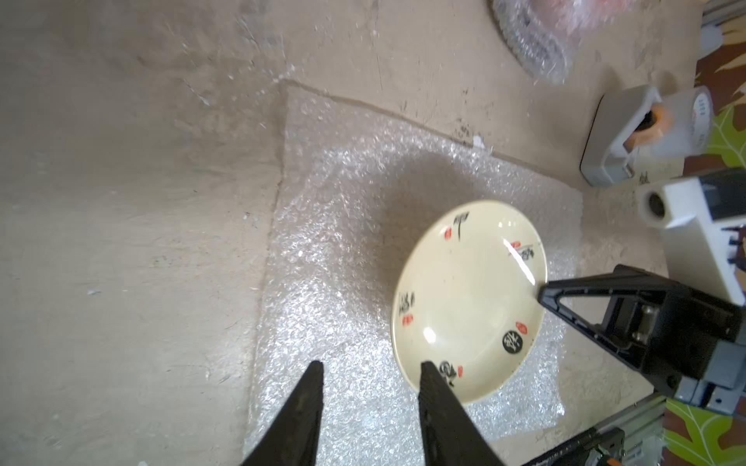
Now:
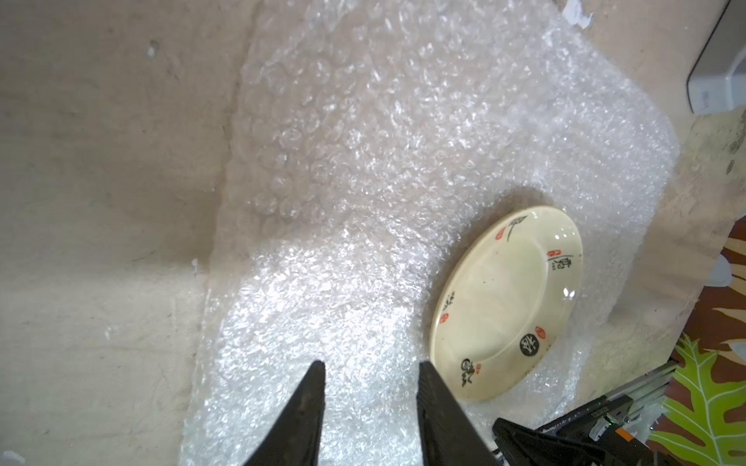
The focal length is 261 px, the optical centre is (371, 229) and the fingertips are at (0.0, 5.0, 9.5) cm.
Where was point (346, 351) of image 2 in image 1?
[348, 377]
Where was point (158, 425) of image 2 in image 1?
[228, 443]
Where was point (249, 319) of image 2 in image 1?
[282, 359]
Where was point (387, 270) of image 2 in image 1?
[371, 315]
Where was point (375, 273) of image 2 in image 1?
[362, 317]
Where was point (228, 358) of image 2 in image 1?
[270, 389]
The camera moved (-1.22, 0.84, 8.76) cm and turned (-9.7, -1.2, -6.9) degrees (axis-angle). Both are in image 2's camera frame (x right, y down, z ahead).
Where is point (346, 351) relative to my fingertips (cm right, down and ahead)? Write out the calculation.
Same point in image 1: (348, 377)
Lens distortion: small, but non-square pixels can throw off triangulation
Depth by eye ~ 16.5 cm
Right of the camera ~ -1.6 cm
Down from the camera ~ 7.2 cm
Offset = (right, down, depth) - fingertips = (-1.6, 7.2, 16.5) - (0.0, 5.0, 9.5) = (-1.6, 2.2, 7.0) cm
Between the fingers? no
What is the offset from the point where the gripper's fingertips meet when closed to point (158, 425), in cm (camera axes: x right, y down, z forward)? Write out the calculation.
Same point in image 1: (228, 443)
Lens distortion: small
Without the rotation = (228, 443) rotated by (9.7, 1.2, 6.9) degrees = (230, 360)
Disparity in x = 230 - 158 = 72 px
Pixels from centre = 230 - 371 = -141 px
Depth = (focal length * move right - pixels from centre * move ahead) / disparity = (261 * (-1.22) - (-141) * 8.76) / 72 = (-318.42 - (-1235.16)) / 72 = 916.74 / 72 = 12.7 cm
Right of the camera ~ -10.4 cm
Down from the camera ~ 8.9 cm
Offset = (right, down, depth) - fingertips = (-10.4, 8.9, 12.7) - (0.0, 5.0, 9.5) = (-10.4, 3.9, 3.2) cm
Between the fingers? no
